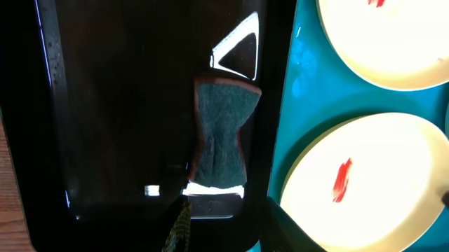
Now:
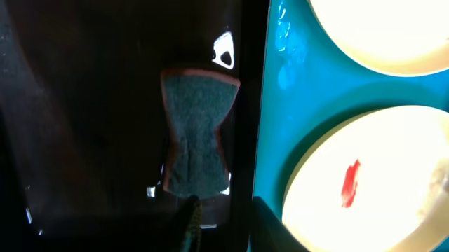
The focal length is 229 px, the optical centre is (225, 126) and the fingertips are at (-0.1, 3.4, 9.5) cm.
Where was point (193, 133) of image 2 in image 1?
[220, 133]
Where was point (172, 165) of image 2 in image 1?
[199, 160]
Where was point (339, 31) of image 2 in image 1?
[348, 49]
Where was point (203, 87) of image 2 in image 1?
[232, 94]
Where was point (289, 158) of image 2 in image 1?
[288, 154]
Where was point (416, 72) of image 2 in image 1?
[409, 87]
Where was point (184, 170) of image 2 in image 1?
[210, 164]
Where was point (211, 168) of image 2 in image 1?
[233, 163]
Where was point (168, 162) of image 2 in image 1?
[195, 157]
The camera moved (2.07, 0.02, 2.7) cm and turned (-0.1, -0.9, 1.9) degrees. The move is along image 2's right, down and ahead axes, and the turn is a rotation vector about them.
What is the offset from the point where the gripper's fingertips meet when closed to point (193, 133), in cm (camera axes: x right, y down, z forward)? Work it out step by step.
In image 1: (220, 133)
Lens distortion: small
With the camera's turn undone = (220, 133) rotated by (0.1, 0.9, -1.9) degrees = (224, 133)
Parallax in x = 224 − 193 = 31 px
Pixels from centre = 224 − 225 = -1 px
Depth = (focal length × move right − pixels from centre × move ahead) ÷ parallax = (229 × 2.07 − (-1) × 2.7) ÷ 31 = (474.03 − (-2.7)) ÷ 31 = 476.73 ÷ 31 = 15.4 cm
Right of the camera = (x − centre x) × depth ÷ focal length = (193 − 225) × 15.4 ÷ 229 = -2.2 cm
Down from the camera = (y − centre y) × depth ÷ focal length = (133 − 126) × 15.4 ÷ 229 = 0.5 cm
Offset = (right, down, depth) − fingertips = (-2.2, 0.5, 15.4) − (-0.1, 3.4, 9.5) = (-2.1, -2.9, 5.9) cm
Between the fingers? no
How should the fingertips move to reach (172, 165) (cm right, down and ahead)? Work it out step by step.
In image 1: (199, 160)
Lens distortion: small
With the camera's turn undone = (199, 160) rotated by (0.1, 0.9, -1.9) degrees = (204, 160)
Parallax in x = 204 − 172 = 32 px
Pixels from centre = 204 − 225 = -21 px
Depth = (focal length × move right − pixels from centre × move ahead) ÷ parallax = (229 × 2.07 − (-21) × 2.7) ÷ 32 = (474.03 − (-56.7)) ÷ 32 = 530.73 ÷ 32 = 16.6 cm
Right of the camera = (x − centre x) × depth ÷ focal length = (172 − 225) × 16.6 ÷ 229 = -3.8 cm
Down from the camera = (y − centre y) × depth ÷ focal length = (165 − 126) × 16.6 ÷ 229 = 2.8 cm
Offset = (right, down, depth) − fingertips = (-3.8, 2.8, 16.6) − (-0.1, 3.4, 9.5) = (-3.7, -0.6, 7.1) cm
Between the fingers? no
